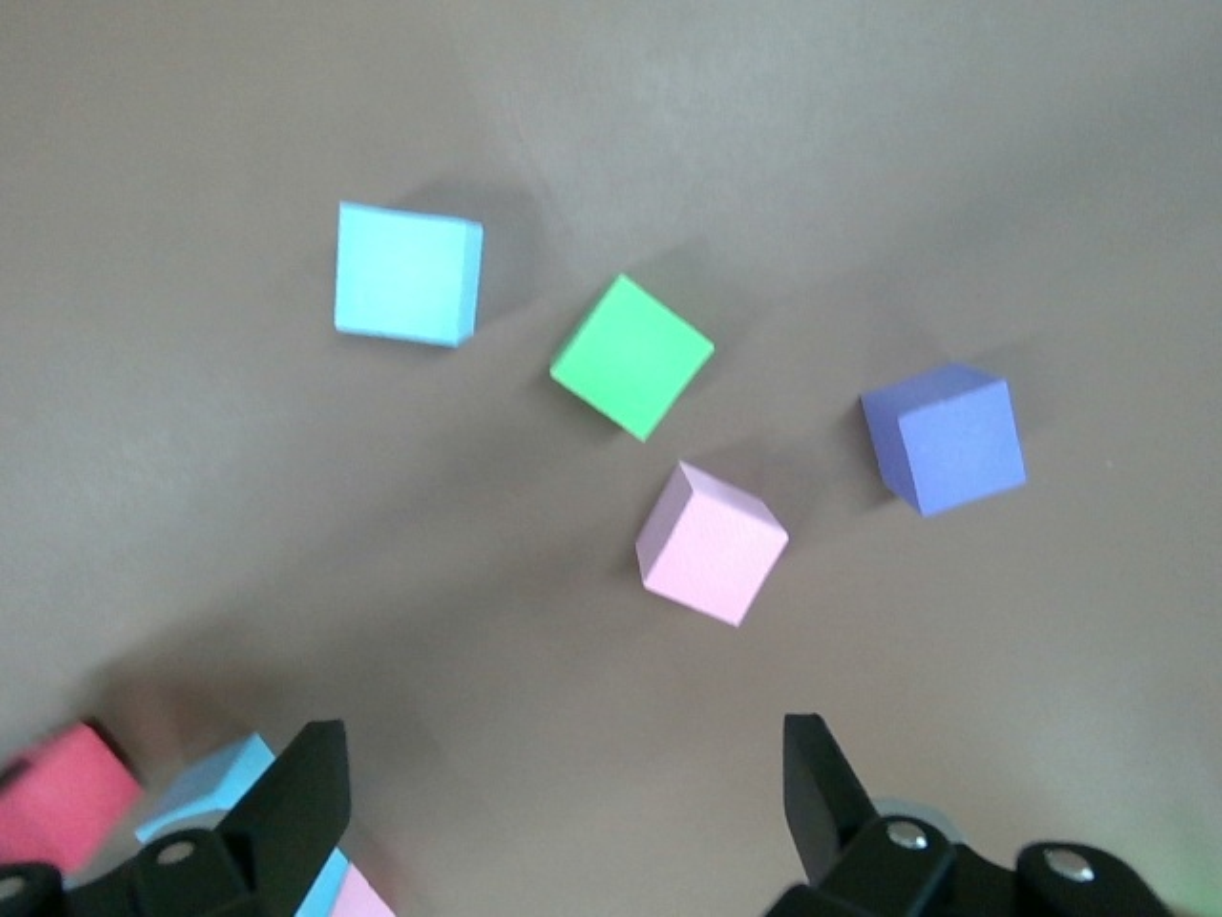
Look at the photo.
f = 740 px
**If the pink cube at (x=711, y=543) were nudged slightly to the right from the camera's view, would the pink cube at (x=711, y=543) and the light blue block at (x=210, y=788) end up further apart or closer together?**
Further apart.

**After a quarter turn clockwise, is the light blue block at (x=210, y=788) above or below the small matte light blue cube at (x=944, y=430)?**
Above.

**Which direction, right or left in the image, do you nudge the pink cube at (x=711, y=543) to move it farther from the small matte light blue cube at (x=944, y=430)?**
Left.

